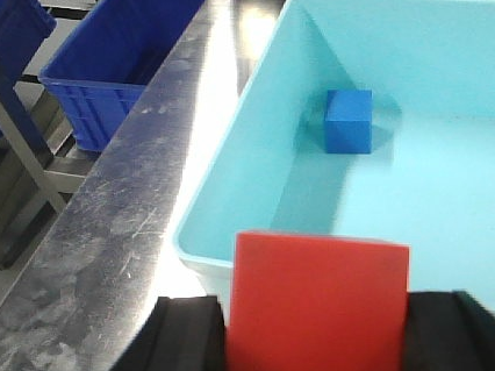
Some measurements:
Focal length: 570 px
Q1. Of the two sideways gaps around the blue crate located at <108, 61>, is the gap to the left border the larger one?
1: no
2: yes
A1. 1: no

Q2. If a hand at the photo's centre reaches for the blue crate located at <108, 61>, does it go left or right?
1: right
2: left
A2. 2: left

